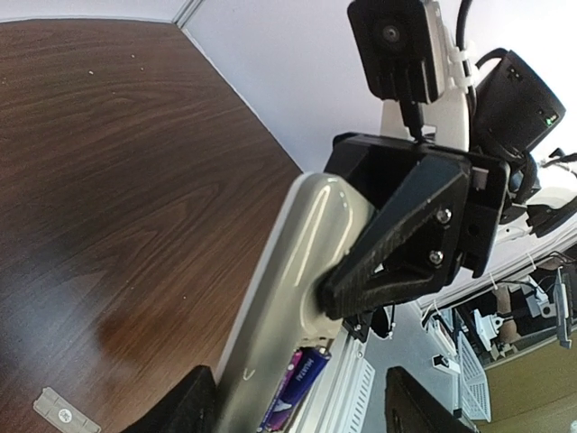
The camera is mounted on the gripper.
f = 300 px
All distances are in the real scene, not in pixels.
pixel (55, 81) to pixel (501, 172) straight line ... 48.1 cm
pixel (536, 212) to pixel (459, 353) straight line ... 70.1 cm
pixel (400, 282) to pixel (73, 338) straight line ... 25.7 cm
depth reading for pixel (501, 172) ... 11.7 cm
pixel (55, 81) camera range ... 28.7 cm
